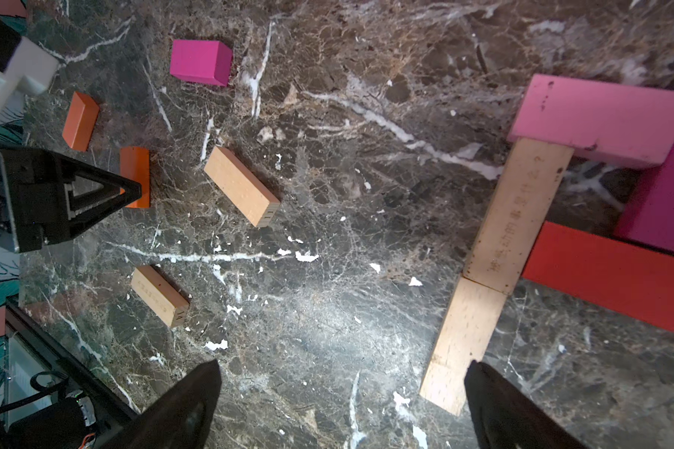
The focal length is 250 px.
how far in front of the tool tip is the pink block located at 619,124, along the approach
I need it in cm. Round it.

6 cm

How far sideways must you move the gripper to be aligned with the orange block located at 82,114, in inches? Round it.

left: 12 in

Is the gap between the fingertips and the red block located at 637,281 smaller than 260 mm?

yes

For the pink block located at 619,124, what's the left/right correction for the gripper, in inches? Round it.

right: 5 in

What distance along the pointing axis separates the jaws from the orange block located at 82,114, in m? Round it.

0.27 m

